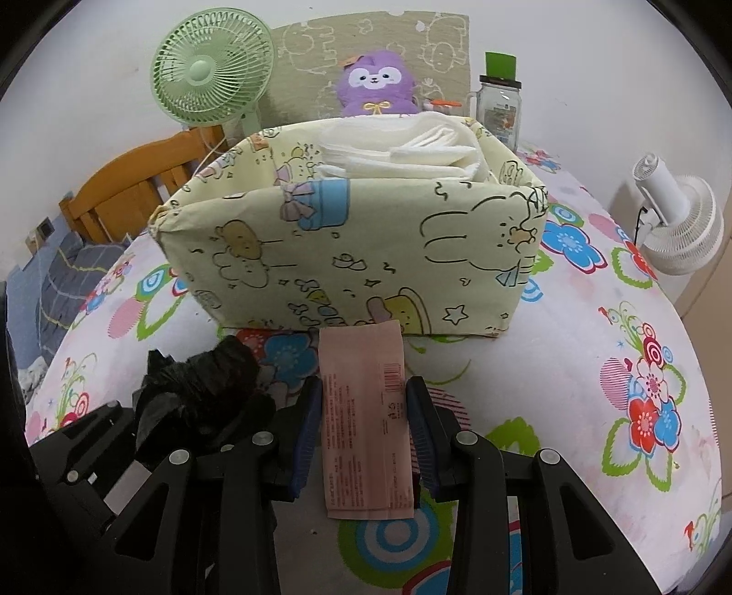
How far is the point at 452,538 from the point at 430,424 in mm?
69

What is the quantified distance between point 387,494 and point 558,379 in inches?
4.63

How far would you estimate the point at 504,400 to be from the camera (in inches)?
5.31

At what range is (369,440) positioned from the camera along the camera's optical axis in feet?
0.360

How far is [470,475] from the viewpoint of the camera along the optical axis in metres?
0.062

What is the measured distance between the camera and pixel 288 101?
46.5 cm

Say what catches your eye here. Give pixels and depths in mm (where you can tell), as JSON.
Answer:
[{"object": "pale yellow cartoon-print fabric box", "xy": [366, 256], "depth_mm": 116}, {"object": "flat pink packet", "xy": [362, 366], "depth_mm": 122}, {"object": "purple plush toy", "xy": [375, 87], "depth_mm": 355}, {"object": "white fan", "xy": [682, 220]}, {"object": "green lid", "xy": [500, 66]}]

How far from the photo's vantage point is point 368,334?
0.129m

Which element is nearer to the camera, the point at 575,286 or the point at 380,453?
the point at 380,453

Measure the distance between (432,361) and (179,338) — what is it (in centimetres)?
18.7

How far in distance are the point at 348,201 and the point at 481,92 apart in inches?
17.46

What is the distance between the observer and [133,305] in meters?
0.222

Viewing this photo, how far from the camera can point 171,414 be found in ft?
0.268

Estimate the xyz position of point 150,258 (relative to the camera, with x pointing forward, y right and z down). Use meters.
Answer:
(0.278, -0.272, -0.071)

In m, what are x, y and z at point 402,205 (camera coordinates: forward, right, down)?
(0.094, 0.014, -0.039)

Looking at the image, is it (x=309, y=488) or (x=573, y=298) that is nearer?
(x=309, y=488)

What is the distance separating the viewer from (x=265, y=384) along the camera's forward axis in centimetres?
15.5

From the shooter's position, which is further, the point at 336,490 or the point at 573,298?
the point at 573,298
